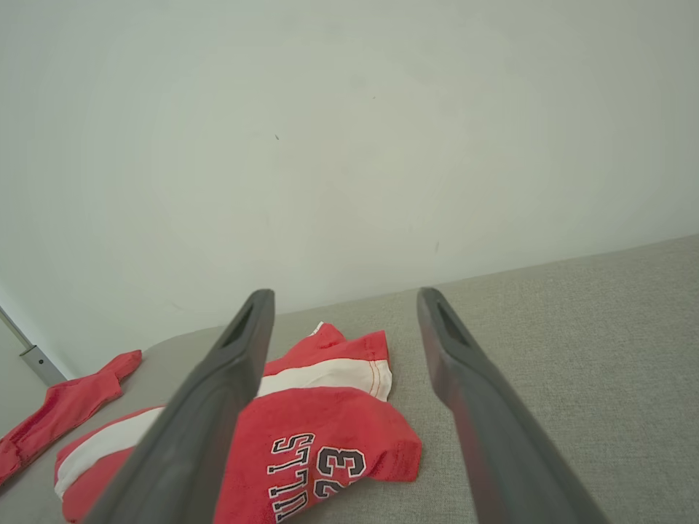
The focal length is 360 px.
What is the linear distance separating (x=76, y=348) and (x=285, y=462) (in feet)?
3.350

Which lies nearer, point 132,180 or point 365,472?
point 365,472

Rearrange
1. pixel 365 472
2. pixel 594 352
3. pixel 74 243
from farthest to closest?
pixel 74 243
pixel 594 352
pixel 365 472

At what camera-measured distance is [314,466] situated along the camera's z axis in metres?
0.201

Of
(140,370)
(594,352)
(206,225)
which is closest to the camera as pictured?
(594,352)

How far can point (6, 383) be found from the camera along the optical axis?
2.815ft

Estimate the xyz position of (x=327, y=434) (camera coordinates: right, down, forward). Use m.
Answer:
(-0.014, 0.109, 0.218)

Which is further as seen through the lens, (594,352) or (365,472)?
(594,352)

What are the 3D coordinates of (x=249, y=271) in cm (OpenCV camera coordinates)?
(-18.9, 1.7, 67.6)

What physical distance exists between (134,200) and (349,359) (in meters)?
0.606

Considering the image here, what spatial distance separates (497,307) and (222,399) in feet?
1.035

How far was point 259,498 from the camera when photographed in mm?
187

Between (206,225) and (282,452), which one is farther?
(206,225)

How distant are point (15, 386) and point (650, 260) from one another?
1.310 m

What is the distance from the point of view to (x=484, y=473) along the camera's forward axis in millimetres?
62

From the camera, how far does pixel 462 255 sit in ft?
1.824

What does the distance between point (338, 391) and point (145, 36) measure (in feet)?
2.010

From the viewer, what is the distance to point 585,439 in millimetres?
192

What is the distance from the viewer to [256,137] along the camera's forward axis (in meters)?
0.570

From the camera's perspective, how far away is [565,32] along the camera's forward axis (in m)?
0.416

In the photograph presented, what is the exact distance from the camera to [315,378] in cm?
25.8

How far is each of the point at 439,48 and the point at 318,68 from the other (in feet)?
0.532

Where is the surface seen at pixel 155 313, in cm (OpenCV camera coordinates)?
(-43.5, 11.5, 79.5)
